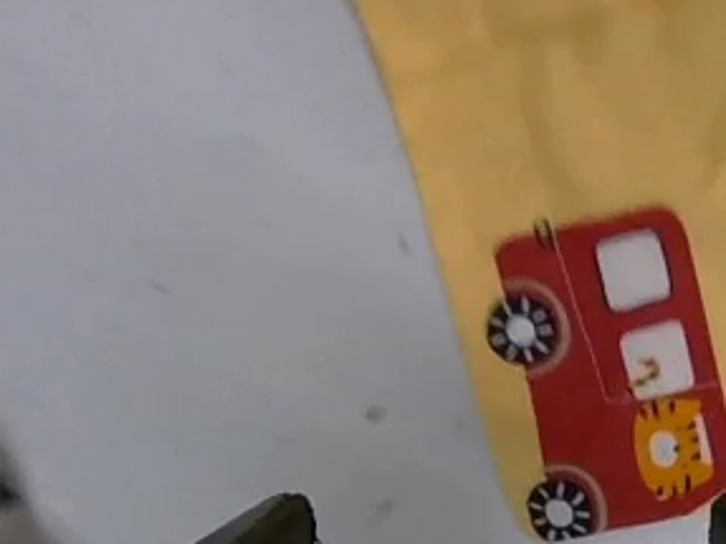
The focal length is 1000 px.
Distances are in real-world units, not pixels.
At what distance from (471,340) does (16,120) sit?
0.14 m

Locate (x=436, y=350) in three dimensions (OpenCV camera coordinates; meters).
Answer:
(0.020, 0.021, 0.270)

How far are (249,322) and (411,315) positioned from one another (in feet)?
0.15

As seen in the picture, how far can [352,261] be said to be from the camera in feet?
0.90

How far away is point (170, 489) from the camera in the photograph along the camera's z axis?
11.95 inches

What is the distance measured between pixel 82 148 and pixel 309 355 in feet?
0.28

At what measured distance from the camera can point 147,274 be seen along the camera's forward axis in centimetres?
29.7

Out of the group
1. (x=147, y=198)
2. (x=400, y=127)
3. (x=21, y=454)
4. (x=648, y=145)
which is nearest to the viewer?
(x=648, y=145)

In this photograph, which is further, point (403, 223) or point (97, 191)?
point (97, 191)

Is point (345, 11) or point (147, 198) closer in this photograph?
point (345, 11)

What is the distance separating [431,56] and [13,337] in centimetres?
15.0

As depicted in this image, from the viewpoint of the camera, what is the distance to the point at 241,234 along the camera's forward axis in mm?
285

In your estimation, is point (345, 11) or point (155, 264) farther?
point (155, 264)

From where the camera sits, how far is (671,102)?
240mm

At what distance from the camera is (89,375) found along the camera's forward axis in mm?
307

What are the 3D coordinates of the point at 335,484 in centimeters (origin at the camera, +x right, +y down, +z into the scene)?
(-0.8, 6.0, 28.5)

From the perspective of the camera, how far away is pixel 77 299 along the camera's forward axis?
0.30 m

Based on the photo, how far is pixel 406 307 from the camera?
27.1 centimetres

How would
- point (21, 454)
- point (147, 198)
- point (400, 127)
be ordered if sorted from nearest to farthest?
point (400, 127) → point (147, 198) → point (21, 454)

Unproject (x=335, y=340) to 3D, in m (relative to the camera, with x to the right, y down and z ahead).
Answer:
(-0.007, 0.019, 0.279)

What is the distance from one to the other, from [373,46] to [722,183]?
0.10 metres

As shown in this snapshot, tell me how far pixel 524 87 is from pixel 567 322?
0.197ft

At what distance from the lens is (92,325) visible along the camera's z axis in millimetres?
305
